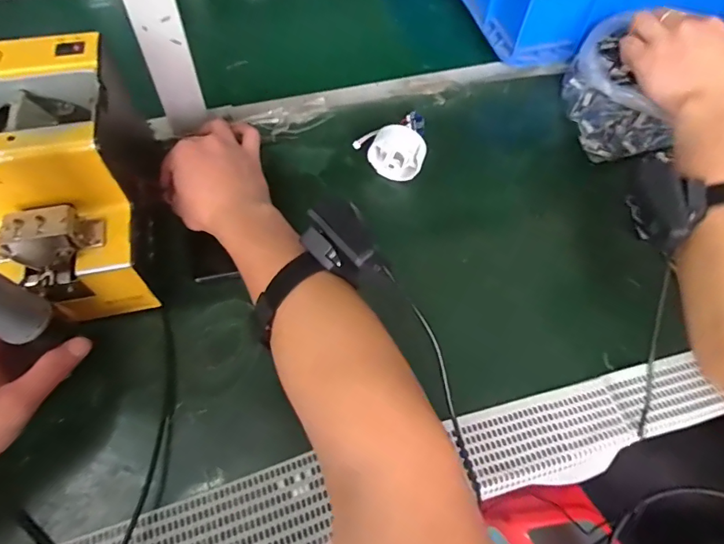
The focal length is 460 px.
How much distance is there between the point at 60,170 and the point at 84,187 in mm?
22

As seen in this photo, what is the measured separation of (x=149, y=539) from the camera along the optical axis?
0.322m

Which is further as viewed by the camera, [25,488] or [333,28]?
[333,28]

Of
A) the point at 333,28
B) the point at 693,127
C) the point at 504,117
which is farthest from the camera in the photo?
the point at 333,28

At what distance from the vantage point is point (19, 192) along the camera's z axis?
333mm

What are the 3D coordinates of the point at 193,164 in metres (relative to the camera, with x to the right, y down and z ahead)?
(-0.141, -0.090, 0.383)

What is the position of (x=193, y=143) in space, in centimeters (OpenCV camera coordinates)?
(-14.6, -11.1, 39.7)

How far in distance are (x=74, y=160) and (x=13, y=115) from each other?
0.275 feet

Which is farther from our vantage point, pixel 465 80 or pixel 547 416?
pixel 465 80

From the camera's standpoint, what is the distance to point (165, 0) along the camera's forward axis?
379 mm

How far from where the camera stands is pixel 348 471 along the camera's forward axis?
23.9 cm

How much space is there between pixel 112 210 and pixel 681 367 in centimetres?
49.1

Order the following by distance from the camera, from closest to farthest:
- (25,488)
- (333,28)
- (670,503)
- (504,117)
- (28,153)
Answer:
(28,153)
(25,488)
(670,503)
(504,117)
(333,28)

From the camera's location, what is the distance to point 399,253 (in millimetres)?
514

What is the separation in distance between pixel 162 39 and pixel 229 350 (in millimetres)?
279

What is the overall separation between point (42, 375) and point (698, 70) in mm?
589

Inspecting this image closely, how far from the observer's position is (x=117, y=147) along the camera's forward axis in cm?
35.6

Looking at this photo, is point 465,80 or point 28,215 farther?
point 465,80

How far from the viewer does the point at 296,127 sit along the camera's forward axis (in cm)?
50.7

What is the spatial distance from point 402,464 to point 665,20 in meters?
0.497

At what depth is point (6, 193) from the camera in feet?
1.085

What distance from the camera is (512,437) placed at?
371mm

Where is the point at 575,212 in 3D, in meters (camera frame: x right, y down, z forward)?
(0.231, -0.065, 0.501)
